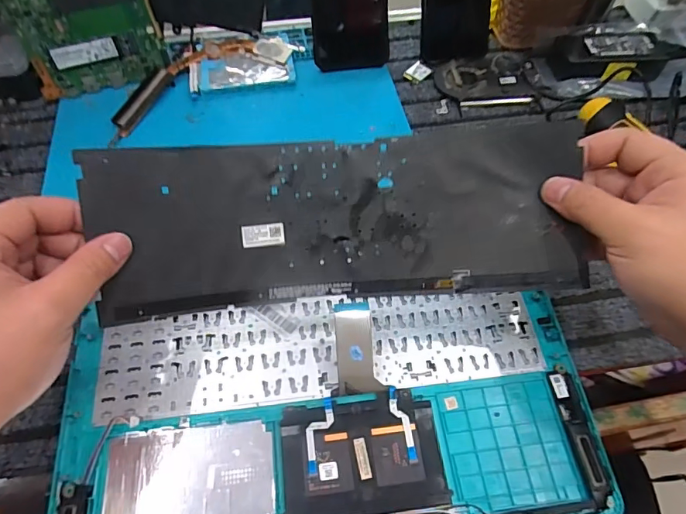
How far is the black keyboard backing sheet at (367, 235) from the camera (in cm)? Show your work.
Opposite edges: (81, 216), (581, 176)
Physical size ≈ 32.8 cm
Apparent size = √((581 − 81)² + (216 − 176)²) = 502 px
Focal length ≈ 470 px
Depth = focal length × physical size ÷ apparent size = 470 × 32.8 ÷ 502 = 30.7 cm
